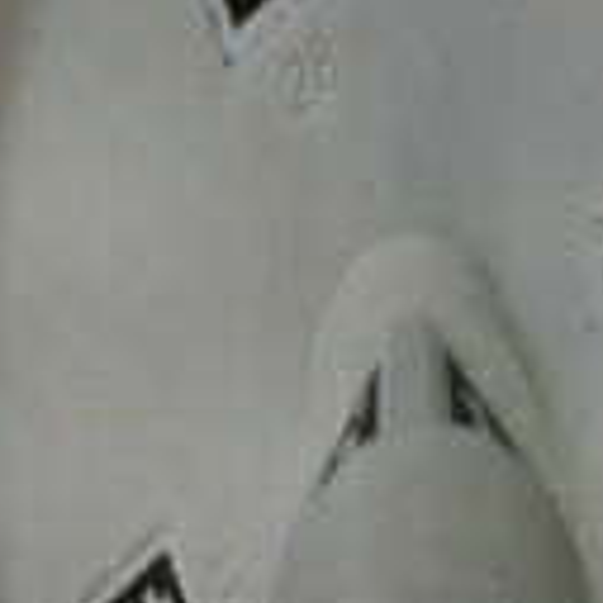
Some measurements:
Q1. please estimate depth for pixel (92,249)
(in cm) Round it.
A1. approximately 15 centimeters

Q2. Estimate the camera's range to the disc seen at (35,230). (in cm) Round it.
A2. approximately 15 centimeters

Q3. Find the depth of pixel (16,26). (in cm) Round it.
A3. approximately 14 centimeters

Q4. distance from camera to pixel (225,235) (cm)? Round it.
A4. approximately 15 centimeters

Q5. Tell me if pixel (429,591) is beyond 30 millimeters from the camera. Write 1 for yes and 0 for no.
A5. 1

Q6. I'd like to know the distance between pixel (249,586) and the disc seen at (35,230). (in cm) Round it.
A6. approximately 6 centimeters

